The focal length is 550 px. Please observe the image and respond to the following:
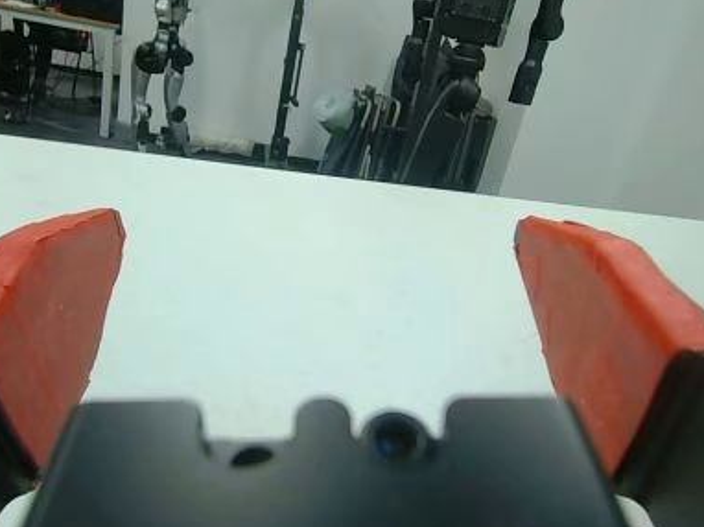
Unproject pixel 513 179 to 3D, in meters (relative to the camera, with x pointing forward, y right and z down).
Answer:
(2.517, 0.716, -0.372)

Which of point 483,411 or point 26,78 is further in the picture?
point 26,78

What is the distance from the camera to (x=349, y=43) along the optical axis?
295.1 cm

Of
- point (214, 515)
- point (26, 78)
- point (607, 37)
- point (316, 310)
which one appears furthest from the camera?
point (26, 78)

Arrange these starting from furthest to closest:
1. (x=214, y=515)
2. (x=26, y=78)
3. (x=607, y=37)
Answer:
1. (x=26, y=78)
2. (x=607, y=37)
3. (x=214, y=515)

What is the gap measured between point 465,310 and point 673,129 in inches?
107.13

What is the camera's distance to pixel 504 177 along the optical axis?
8.288ft

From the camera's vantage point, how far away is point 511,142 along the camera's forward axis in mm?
2496

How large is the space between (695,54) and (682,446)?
300.9 cm

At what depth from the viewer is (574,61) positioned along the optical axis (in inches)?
96.14

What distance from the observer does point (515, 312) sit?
1.350 feet

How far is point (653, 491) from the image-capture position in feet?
0.287

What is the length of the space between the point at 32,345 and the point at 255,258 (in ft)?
1.044

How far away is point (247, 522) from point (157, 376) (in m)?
0.221

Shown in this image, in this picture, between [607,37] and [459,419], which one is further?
[607,37]

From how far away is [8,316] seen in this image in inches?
3.28

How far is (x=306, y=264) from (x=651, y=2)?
262.1cm

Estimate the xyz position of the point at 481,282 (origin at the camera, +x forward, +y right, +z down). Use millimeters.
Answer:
(455, 105, 16)

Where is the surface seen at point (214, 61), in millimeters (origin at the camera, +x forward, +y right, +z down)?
(2841, -705, -1034)

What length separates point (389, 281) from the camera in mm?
422

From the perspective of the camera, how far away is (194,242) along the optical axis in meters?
0.416

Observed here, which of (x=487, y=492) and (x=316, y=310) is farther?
(x=316, y=310)

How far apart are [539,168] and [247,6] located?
1.615 m
